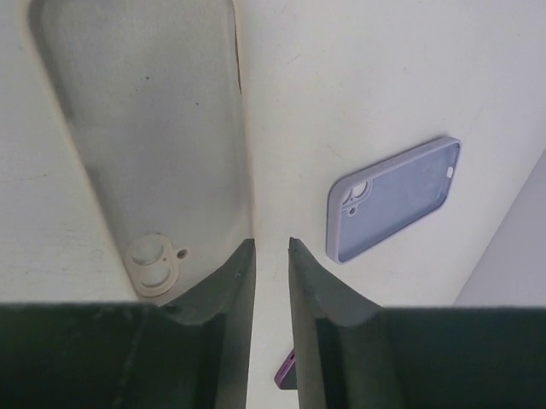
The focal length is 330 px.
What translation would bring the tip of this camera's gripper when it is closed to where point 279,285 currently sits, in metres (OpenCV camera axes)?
(0.005, 0.040, 0.100)

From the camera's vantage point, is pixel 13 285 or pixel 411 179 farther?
pixel 411 179

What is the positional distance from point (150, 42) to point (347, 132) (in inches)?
5.30

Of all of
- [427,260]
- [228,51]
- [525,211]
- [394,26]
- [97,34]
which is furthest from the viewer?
[525,211]

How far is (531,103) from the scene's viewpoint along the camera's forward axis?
15.20 inches

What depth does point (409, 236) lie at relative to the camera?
1.119 feet

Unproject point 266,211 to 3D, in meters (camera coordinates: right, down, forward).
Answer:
(-0.005, 0.002, 0.210)

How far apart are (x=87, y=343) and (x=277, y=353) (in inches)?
10.99

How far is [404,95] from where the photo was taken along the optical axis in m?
0.242

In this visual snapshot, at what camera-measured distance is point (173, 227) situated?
0.176m

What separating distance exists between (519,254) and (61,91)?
59.5 cm

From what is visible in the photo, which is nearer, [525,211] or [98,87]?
[98,87]

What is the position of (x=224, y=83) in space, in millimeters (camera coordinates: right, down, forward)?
(-24, -60, 159)

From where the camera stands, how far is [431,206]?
0.335 meters

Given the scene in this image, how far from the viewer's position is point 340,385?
6.1 cm

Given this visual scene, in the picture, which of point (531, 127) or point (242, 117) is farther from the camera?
point (531, 127)

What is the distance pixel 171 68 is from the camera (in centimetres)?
14.2

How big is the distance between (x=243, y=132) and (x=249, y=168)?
0.021 meters

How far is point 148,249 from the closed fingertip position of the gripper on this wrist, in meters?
0.067

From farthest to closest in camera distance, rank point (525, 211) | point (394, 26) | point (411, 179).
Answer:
point (525, 211), point (411, 179), point (394, 26)

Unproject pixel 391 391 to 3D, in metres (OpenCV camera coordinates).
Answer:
(0.014, 0.022, 0.039)

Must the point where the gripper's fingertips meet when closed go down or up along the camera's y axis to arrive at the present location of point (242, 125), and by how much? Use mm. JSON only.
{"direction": "up", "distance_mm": 61}

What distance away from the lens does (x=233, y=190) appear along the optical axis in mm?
188

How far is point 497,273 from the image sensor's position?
511 millimetres

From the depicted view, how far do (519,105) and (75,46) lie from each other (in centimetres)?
43.1

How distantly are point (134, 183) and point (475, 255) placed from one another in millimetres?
518

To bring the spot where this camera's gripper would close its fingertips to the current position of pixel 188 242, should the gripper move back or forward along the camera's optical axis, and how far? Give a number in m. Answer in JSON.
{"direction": "forward", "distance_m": 0.035}
